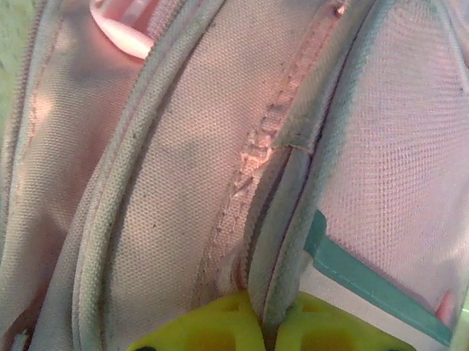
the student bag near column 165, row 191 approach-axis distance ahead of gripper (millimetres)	13
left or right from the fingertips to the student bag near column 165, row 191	left
